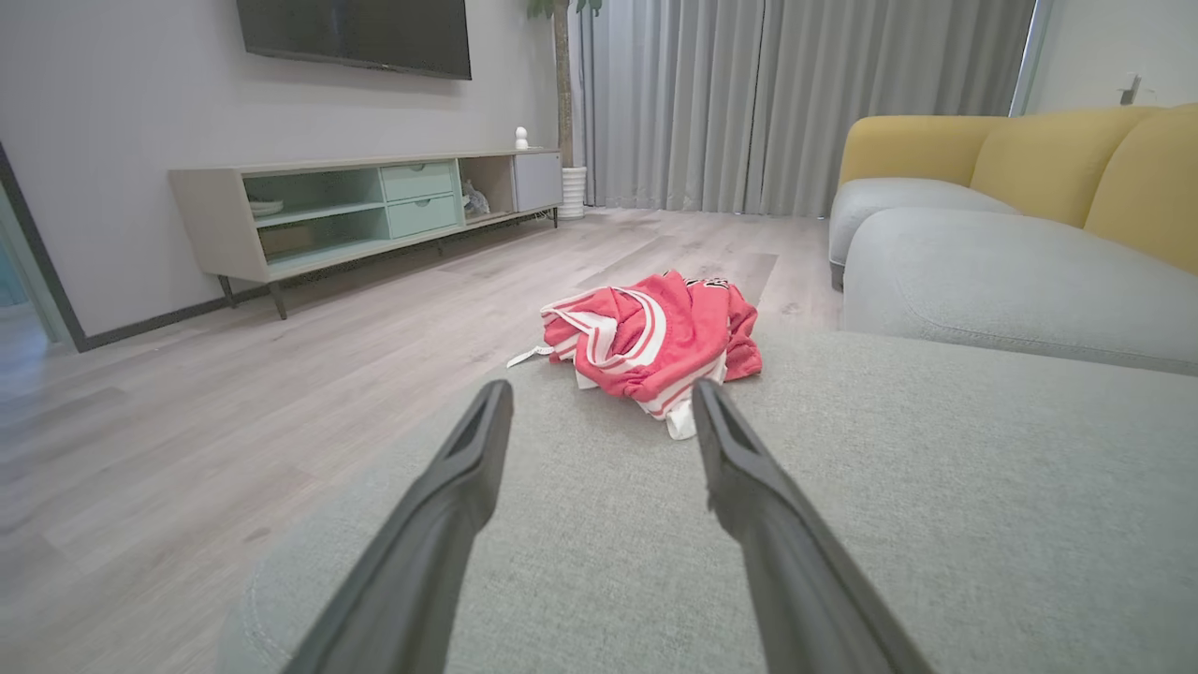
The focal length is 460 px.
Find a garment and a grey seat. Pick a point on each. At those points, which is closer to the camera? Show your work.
Garment: pixel (650, 335), depth ≈ 37.3 cm
Grey seat: pixel (979, 279), depth ≈ 68.8 cm
Depths: 37.3 < 68.8
Closer: garment
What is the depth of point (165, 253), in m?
1.51
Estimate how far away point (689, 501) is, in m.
0.26
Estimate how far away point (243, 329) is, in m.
1.52
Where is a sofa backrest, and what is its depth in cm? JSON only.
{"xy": [1045, 153], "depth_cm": 152.0}
